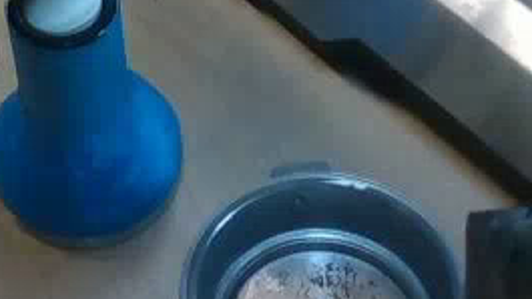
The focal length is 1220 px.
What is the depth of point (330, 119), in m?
0.327
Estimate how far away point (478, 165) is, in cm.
31.6
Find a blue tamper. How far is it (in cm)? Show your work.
Position in the image: (83, 139)
Edge pixels: (3, 104), (167, 104)
Span in pixels = 167 - 3 = 164 px
Real span ≈ 4.2 cm
Depth = focal length × real span / span in pixels = 1220 × 4.2 / 164 = 31.2 cm
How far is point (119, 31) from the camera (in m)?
0.275
